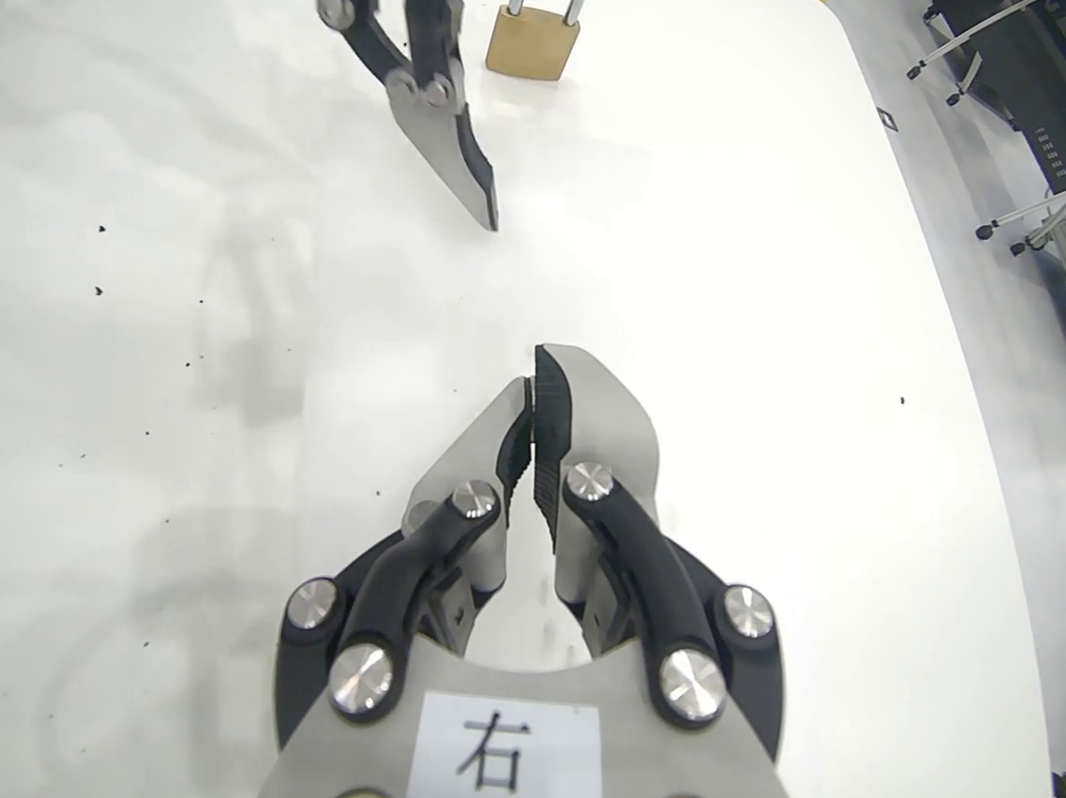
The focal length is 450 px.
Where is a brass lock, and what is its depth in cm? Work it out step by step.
Pixel: (537, 39)
Edge pixels: (504, 4), (578, 24)
Apparent size = √((578 - 504)² + (24 - 4)²) = 77 px
Actual size ≈ 4.1 cm
Depth = focal length · actual size / apparent size = 450 · 4.1 / 77 = 24.0 cm
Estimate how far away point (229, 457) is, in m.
0.156
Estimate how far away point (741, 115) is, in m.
0.312
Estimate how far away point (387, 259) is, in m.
0.198
